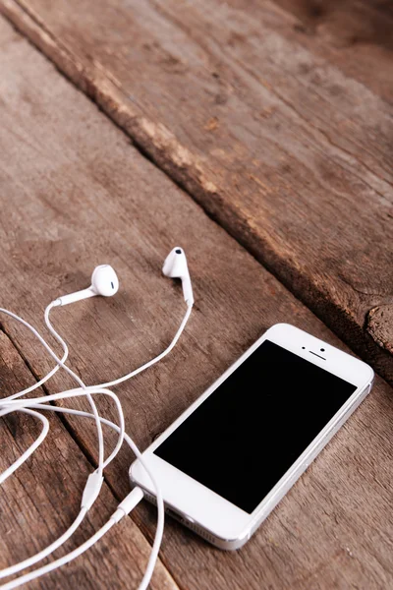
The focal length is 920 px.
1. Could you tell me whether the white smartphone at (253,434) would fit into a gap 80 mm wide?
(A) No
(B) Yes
B
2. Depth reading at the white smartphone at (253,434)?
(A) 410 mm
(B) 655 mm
A
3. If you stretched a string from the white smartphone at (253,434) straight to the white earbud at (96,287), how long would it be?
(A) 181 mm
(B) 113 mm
B
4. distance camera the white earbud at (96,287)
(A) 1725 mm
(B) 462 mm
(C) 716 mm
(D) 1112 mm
B
